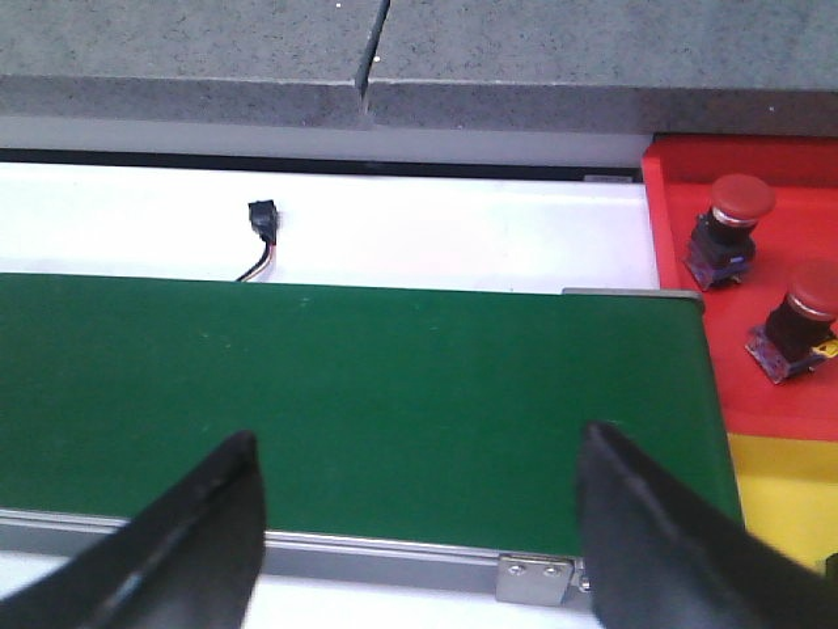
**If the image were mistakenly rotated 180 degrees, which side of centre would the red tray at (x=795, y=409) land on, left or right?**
left

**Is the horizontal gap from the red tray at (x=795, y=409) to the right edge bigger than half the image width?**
no

